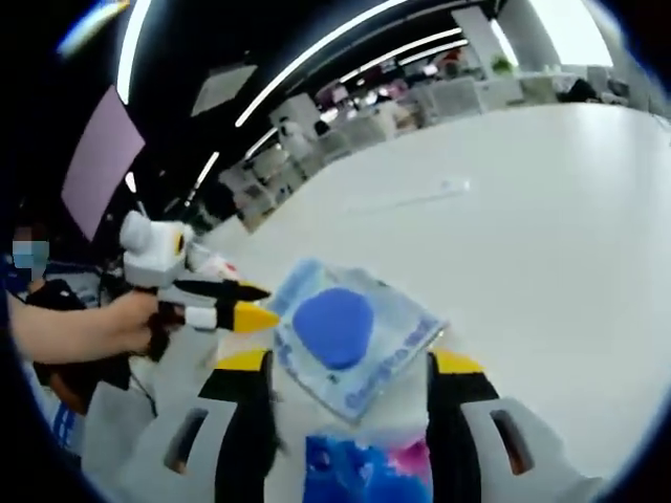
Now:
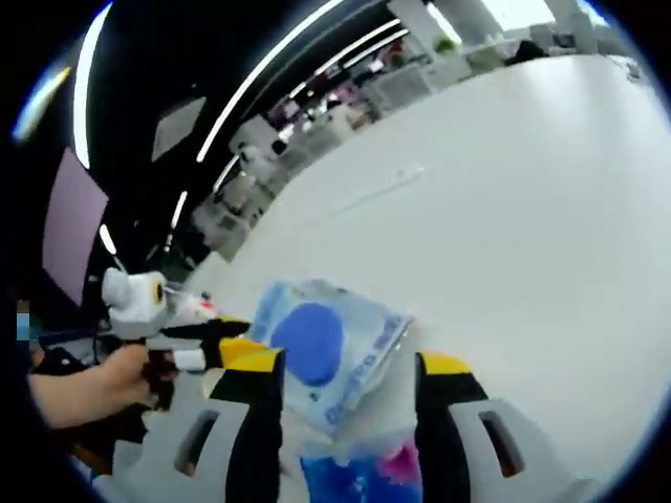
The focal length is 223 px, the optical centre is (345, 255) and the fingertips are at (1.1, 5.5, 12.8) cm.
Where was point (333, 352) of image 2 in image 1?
[361, 340]
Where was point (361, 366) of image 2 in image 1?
[392, 357]
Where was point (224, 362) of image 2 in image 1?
[236, 326]
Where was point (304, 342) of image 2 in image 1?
[330, 325]
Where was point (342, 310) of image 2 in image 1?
[375, 302]
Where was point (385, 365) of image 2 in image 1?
[416, 361]
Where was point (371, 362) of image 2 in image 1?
[403, 355]
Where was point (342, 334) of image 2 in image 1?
[372, 325]
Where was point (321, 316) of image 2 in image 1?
[352, 303]
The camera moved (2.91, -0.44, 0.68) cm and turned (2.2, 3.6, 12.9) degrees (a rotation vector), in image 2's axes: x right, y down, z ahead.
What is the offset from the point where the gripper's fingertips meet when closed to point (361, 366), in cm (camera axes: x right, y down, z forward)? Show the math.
In image 1: (392, 357)
Lens distortion: too large to triangulate
Depth by eye ≈ 14.0 cm
Right of the camera ≈ 1.1 cm
Down from the camera ≈ 7.7 cm
From the fingertips = (right, down, depth) − fingertips = (1.1, 7.7, 14.0) − (1.1, 5.5, 12.8) = (0.0, 2.2, 1.2) cm
Would the fingertips close on that exact spot? no
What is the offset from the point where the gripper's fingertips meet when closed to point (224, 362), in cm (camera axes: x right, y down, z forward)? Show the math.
In image 1: (236, 326)
Lens distortion: too large to triangulate
Depth by eye ≈ 17.4 cm
Right of the camera ≈ -11.7 cm
Down from the camera ≈ 10.3 cm
From the fingertips = (right, down, depth) − fingertips = (-11.7, 10.3, 17.4) − (1.1, 5.5, 12.8) = (-12.8, 4.8, 4.6) cm
Would the fingertips close on that exact spot? no
